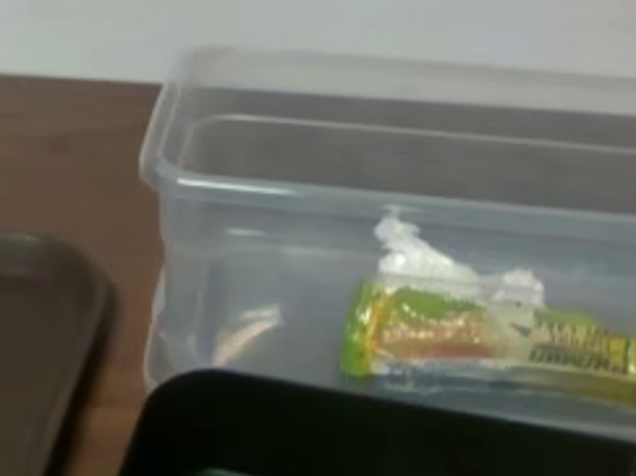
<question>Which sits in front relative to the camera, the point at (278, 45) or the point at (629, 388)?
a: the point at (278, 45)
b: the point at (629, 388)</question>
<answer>b</answer>
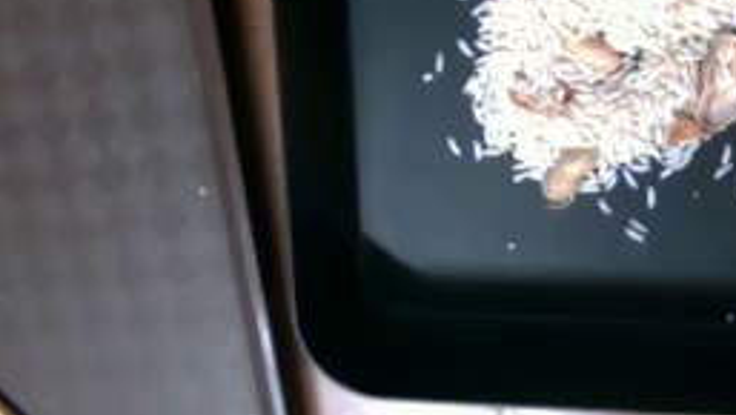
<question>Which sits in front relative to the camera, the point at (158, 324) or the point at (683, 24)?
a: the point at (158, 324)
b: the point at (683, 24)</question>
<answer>b</answer>
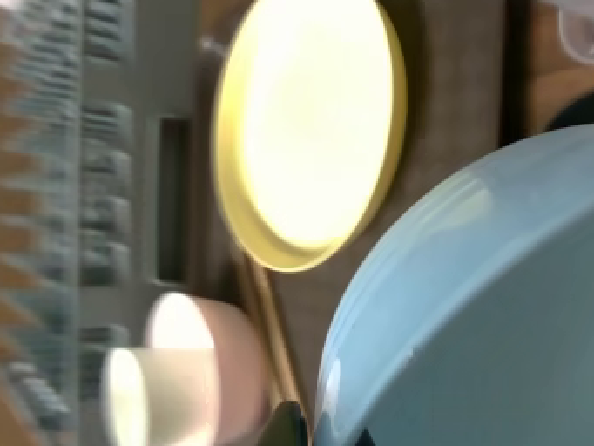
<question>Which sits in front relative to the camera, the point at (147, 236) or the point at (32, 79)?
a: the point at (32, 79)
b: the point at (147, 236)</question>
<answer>b</answer>
